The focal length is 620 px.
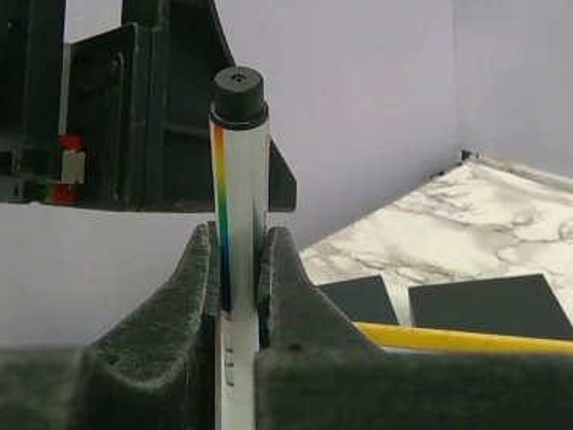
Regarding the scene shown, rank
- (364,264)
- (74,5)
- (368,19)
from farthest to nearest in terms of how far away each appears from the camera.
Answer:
1. (368,19)
2. (364,264)
3. (74,5)

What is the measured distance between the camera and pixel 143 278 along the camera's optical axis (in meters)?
0.54

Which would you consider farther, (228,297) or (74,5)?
(74,5)

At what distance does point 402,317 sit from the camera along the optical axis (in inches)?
18.79

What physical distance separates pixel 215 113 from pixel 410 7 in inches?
22.73

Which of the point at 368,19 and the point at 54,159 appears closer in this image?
the point at 54,159

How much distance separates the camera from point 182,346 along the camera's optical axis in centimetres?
8.1

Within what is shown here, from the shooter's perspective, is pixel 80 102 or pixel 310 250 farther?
pixel 310 250

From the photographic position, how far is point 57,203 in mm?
176

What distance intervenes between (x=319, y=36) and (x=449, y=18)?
0.604 ft

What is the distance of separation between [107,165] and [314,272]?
1.295ft

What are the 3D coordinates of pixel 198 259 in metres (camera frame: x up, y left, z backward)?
(-0.009, 0.017, -0.121)

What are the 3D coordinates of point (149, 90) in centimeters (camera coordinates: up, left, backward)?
(3.3, 3.6, -16.1)

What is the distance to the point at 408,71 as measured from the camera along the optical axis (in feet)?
2.16

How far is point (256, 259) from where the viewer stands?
5.07 inches

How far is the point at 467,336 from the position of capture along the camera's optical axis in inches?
7.12

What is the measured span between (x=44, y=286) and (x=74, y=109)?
350mm

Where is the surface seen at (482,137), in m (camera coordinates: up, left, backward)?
(0.091, -0.229, -0.716)

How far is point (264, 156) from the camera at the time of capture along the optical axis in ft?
0.37

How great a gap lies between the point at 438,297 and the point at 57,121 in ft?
1.12

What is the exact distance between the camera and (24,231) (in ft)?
1.54

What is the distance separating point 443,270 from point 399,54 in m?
0.25

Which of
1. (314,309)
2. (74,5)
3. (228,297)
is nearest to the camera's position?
(314,309)
